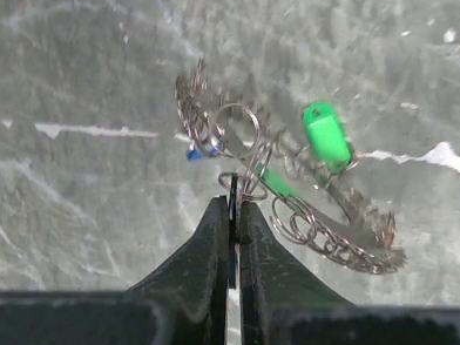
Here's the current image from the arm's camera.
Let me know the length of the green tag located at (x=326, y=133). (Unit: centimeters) 5.1 cm.
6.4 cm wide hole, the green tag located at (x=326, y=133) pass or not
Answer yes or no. Yes.
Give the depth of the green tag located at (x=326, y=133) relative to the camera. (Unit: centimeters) 31.7 cm.
